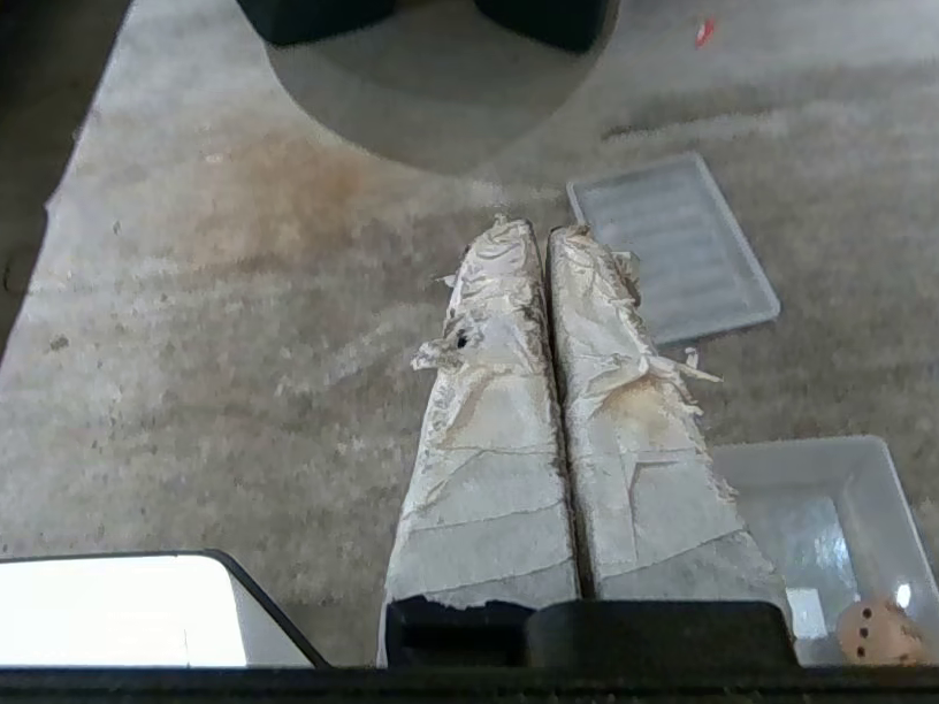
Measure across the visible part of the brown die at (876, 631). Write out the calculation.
True span ≈ 6.6 cm
Edge pixels: (836, 631), (921, 631)
Span in pixels = 921 - 836 = 85 px
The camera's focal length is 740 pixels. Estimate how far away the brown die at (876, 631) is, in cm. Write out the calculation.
Depth = focal length × true span / span in pixels = 740 × 6.6 / 85 = 57.5 cm
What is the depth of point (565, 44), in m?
1.160
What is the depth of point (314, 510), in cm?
76.7
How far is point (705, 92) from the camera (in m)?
1.083
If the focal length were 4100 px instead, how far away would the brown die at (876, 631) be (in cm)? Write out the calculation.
Depth = focal length × true span / span in pixels = 4100 × 6.6 / 85 = 318.4 cm
